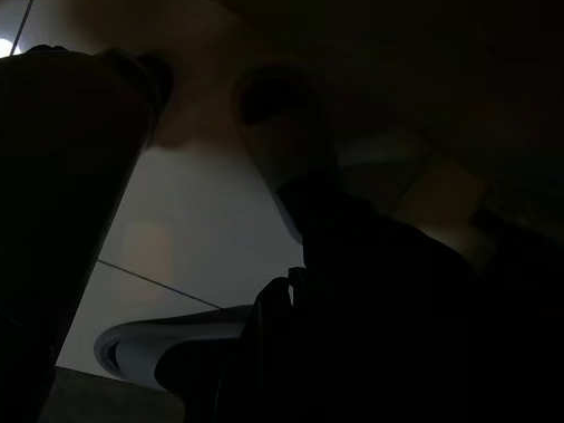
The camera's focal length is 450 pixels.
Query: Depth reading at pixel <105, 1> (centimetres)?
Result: 47.6
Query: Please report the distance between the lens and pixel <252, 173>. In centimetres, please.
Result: 59.1
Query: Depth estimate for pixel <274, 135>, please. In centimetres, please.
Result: 53.0
